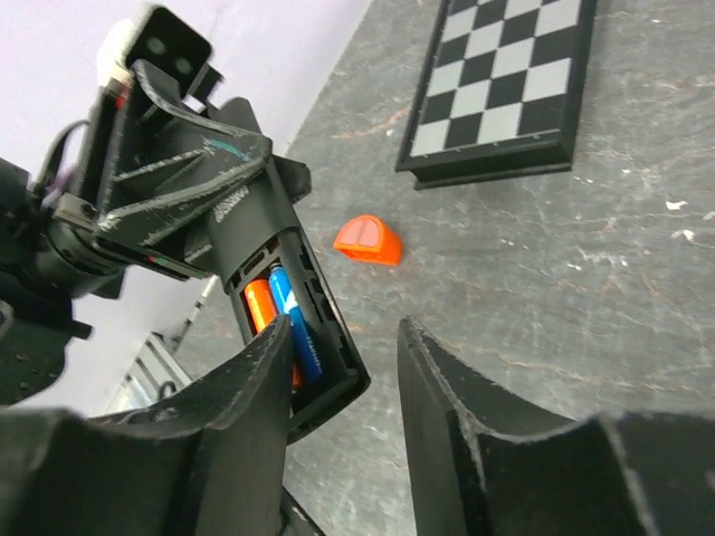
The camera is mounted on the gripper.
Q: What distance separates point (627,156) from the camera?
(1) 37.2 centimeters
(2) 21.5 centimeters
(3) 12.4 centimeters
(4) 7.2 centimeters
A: 1
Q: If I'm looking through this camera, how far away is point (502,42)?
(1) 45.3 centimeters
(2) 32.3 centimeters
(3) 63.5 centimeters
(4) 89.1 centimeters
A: 1
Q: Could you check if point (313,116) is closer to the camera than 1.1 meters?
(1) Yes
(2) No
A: 1
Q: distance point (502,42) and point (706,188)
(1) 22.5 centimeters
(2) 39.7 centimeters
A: 1
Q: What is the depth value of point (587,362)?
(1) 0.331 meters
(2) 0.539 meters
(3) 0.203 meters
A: 1
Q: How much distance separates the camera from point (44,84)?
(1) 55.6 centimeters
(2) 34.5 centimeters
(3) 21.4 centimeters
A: 1
